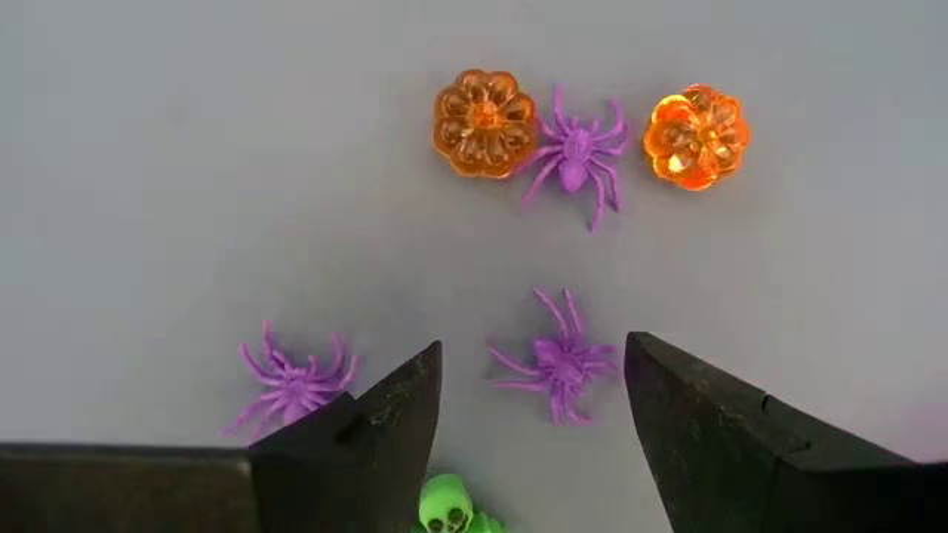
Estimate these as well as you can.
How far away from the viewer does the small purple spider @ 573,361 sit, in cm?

11.5 cm

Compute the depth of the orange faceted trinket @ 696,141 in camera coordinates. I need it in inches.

4.3 in

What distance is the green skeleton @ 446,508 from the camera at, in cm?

10.3 cm

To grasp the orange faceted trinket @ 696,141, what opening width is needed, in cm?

2.2 cm

